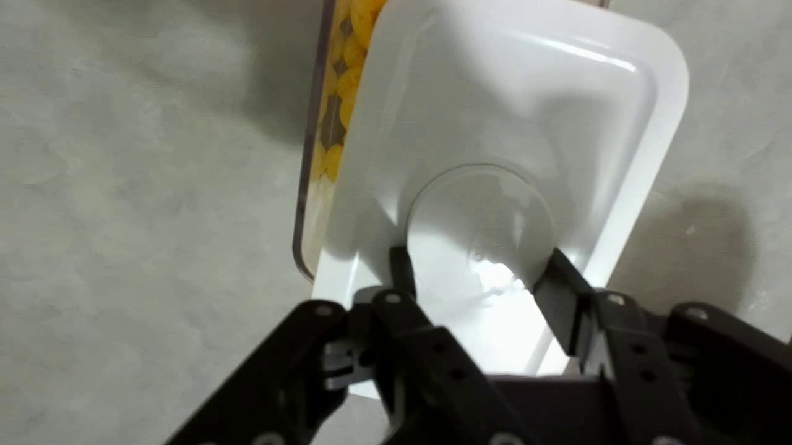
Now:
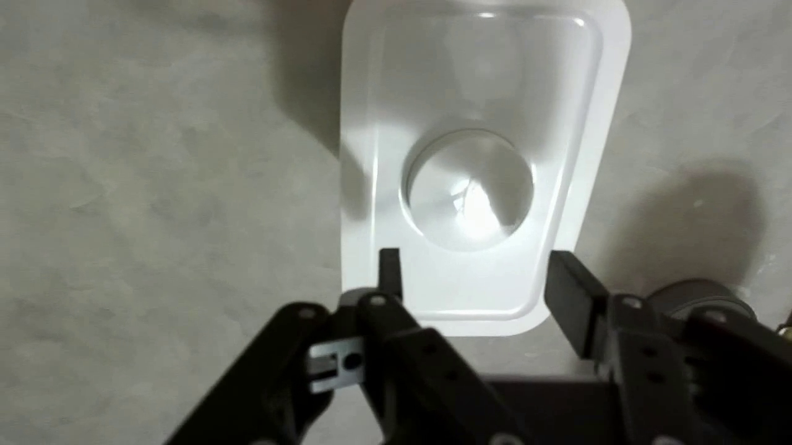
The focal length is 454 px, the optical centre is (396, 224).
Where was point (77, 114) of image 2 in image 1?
[49, 81]
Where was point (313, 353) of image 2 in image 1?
on the gripper
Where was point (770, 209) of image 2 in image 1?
[761, 242]
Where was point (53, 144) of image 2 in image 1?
[17, 112]
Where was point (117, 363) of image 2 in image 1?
[56, 370]
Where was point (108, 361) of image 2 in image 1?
[46, 367]
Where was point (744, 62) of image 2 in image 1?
[737, 86]
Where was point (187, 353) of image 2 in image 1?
[138, 364]
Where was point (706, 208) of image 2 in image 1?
[699, 236]
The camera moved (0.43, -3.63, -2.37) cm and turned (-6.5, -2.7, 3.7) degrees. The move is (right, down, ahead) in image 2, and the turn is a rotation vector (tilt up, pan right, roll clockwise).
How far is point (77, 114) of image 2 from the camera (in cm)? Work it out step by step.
Same point in image 1: (49, 81)
Lens distortion: small
With the camera's turn undone = (49, 81) rotated by (6.5, 2.7, -3.7) degrees = (59, 51)
Parallax in y = 51 - 114 = -63 px
Pixels from centre = 51 - 224 = -173 px
Depth = (focal length * move down - pixels from centre * move ahead) / parallax = (454 * (-3.63) - (-173) * (-2.37)) / (-63) = (-1648.02 - 410.01) / (-63) = -2058.03 / (-63) = 32.7 cm
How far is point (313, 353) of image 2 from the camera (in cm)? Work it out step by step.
Same point in image 1: it moves with the camera, so can't triangulate
Depth ≈ 10.6 cm
